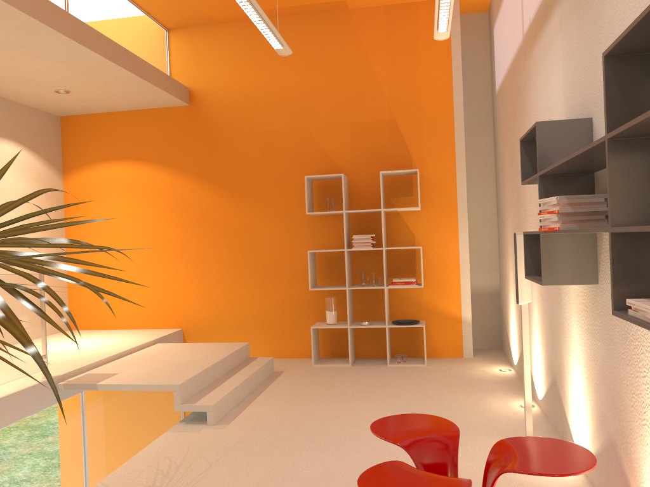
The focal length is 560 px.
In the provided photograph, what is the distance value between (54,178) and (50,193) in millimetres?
196

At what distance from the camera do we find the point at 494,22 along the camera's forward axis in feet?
19.2

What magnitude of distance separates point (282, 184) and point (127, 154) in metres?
1.92

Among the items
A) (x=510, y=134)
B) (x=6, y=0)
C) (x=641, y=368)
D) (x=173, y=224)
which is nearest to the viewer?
(x=641, y=368)

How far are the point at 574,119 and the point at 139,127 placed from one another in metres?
5.27

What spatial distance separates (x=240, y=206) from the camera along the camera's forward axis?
644cm

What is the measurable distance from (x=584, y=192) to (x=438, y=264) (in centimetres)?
342

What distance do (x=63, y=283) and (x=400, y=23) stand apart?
4926 millimetres

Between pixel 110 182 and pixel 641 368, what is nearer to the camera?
pixel 641 368

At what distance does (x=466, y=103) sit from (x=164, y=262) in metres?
3.97

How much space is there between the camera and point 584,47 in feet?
8.95

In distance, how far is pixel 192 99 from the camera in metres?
6.52

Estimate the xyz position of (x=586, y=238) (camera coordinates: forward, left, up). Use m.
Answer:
(2.67, -1.24, 0.02)

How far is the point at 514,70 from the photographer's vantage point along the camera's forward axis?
4.76 metres

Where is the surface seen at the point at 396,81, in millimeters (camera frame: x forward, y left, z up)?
(6110, -775, 1760)

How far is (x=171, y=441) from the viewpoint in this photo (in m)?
3.81

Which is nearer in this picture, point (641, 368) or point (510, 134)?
point (641, 368)

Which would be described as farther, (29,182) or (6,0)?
(29,182)

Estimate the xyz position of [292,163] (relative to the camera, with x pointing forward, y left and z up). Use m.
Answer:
(6.32, 0.36, 0.90)

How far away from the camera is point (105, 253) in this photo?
674 cm

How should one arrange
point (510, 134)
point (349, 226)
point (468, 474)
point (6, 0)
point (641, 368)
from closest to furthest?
point (641, 368) → point (468, 474) → point (6, 0) → point (510, 134) → point (349, 226)

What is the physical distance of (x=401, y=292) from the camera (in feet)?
20.1

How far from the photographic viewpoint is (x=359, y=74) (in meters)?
6.18
